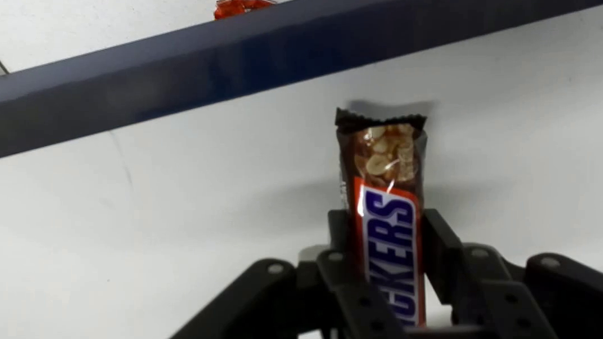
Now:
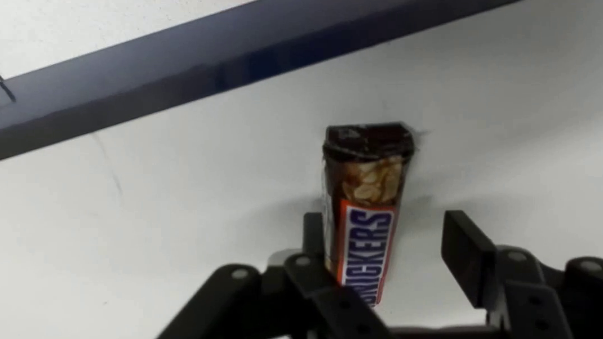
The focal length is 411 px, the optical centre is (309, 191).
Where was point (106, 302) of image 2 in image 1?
[110, 279]
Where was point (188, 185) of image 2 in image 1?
[192, 179]
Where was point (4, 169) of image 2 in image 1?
[29, 159]
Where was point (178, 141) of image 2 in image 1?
[186, 140]
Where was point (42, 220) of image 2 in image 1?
[59, 205]
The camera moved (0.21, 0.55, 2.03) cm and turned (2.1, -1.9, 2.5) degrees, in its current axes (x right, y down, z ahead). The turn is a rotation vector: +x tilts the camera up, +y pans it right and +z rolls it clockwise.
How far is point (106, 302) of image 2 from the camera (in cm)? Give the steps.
Match in image 1: (110, 279)
Lens distortion: small
With the camera's turn undone = (110, 279) rotated by (-2.1, 1.9, -2.5) degrees = (129, 302)
Disparity in x = 129 - 106 = 23 px
Pixels from centre = 129 - 309 = -180 px
Depth = (focal length * move right - pixels from centre * move ahead) / disparity = (411 * 0.21 - (-180) * 2.03) / 23 = (86.31 - (-365.4)) / 23 = 451.71 / 23 = 19.6 cm
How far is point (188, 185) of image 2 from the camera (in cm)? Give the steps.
Match in image 1: (192, 179)
Lens distortion: small
With the camera's turn undone = (192, 179) rotated by (-2.1, 1.9, -2.5) degrees = (207, 199)
Disparity in x = 207 - 188 = 19 px
Pixels from centre = 207 - 309 = -102 px
Depth = (focal length * move right - pixels from centre * move ahead) / disparity = (411 * 0.21 - (-102) * 2.03) / 19 = (86.31 - (-207.06)) / 19 = 293.37 / 19 = 15.4 cm
